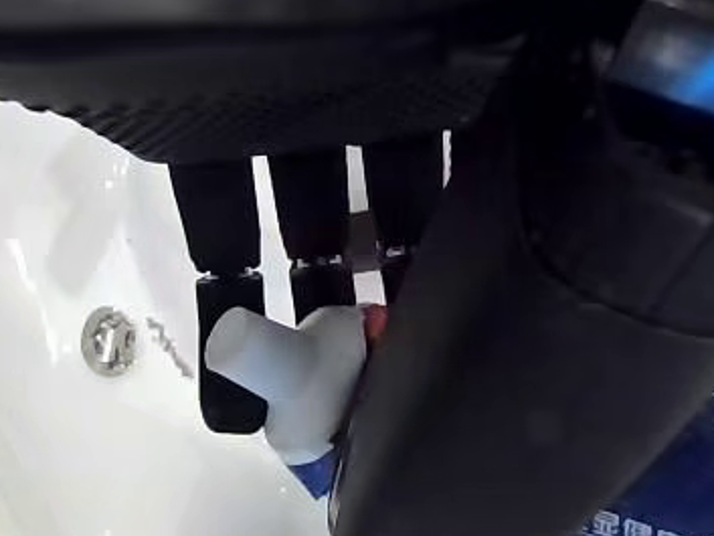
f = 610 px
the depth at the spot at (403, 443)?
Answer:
7.6 cm
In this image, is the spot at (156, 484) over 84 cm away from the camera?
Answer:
No
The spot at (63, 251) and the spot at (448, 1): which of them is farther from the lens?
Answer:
The spot at (63, 251)
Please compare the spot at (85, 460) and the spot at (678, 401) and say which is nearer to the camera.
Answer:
The spot at (678, 401)
